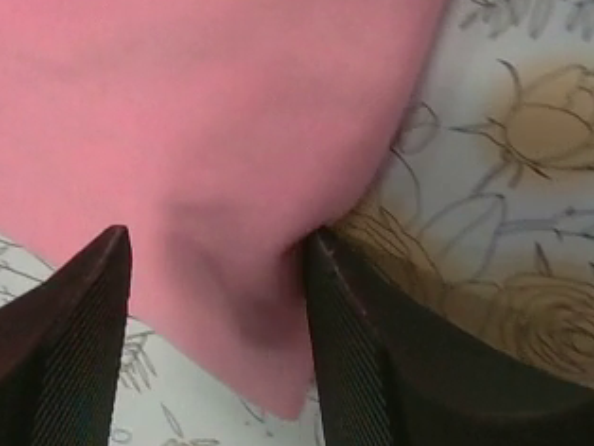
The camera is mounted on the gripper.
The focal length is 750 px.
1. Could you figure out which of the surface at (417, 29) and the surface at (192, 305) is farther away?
The surface at (192, 305) is the farther one.
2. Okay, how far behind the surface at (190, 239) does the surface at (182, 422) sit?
by 3.0 centimetres
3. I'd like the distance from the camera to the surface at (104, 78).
Maybe 16.6 centimetres.
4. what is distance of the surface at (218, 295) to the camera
17.2 centimetres or so.
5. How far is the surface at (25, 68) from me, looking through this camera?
I'd say 17.9 centimetres.
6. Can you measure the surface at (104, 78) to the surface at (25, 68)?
I get 2.7 centimetres.
